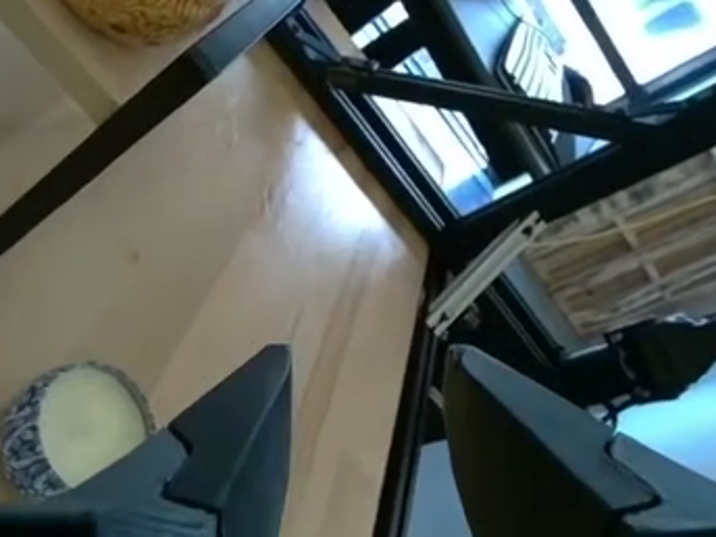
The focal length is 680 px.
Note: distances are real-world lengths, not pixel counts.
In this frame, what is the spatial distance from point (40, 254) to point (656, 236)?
362.8 cm

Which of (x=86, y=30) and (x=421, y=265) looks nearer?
(x=86, y=30)

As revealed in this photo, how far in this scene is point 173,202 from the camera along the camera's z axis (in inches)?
16.50

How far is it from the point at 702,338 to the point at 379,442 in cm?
40.9

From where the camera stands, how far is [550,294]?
3858 mm

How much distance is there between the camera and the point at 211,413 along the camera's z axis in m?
0.077

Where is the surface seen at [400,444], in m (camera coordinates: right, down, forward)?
(0.031, 0.133, 0.518)

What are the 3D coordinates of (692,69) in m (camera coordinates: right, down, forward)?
(1.566, -0.940, 3.281)

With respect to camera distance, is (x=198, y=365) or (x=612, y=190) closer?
(x=198, y=365)

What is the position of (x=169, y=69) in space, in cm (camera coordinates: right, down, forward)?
(-5.2, -5.5, 18.2)

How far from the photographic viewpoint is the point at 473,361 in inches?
3.86

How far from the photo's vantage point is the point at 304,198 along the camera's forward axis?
549mm

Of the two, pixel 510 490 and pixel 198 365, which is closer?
pixel 510 490

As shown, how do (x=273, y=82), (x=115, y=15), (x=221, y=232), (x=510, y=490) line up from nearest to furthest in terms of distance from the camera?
(x=510, y=490) → (x=115, y=15) → (x=221, y=232) → (x=273, y=82)

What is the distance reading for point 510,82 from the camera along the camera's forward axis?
0.951 m

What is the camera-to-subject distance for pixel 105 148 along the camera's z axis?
20.1 cm

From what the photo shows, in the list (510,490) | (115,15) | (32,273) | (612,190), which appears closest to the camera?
(510,490)

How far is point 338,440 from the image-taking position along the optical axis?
0.460 metres

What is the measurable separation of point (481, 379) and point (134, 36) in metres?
0.158

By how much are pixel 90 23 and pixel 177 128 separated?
0.870 ft

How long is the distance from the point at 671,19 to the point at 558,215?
3074 millimetres

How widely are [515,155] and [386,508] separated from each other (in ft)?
1.990

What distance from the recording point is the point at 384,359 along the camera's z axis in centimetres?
55.1
